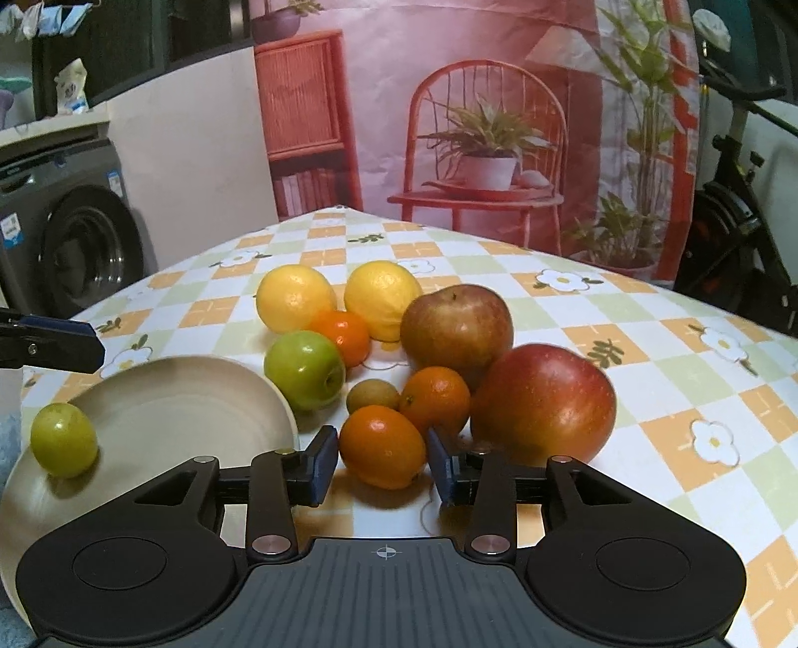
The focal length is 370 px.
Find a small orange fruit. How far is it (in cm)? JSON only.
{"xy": [382, 446], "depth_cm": 13.2}
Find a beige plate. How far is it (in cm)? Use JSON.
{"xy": [280, 399], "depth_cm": 18.1}
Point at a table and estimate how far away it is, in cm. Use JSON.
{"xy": [649, 319], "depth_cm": 27.2}
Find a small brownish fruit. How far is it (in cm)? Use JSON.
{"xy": [372, 395], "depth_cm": 19.1}
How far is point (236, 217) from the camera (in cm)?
113.5
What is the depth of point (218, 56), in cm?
82.1
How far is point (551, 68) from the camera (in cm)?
63.8
